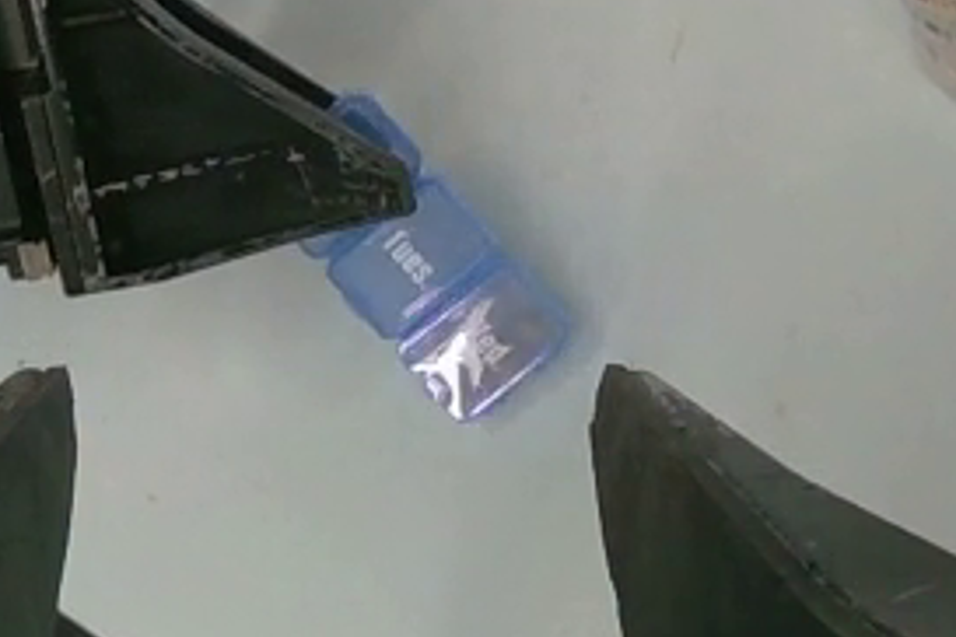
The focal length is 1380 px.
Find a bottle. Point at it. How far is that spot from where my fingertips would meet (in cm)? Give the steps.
Where the fingertips would meet: pixel (330, 394), depth ≈ 14.9 cm
Bottle: pixel (478, 327), depth ≈ 36.2 cm
Ahead = object depth - fingertip depth = 36.2 - 14.9 = 21.3 cm
Right of the fingertips ≈ 3.7 cm
Down from the fingertips ≈ 0.6 cm
Total distance = √(ahead² + right² + down²) = √(21.3² + 3.7² + 0.6²) = 21.6 cm
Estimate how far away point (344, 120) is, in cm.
35.1
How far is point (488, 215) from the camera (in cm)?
39.1
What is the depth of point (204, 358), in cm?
42.3
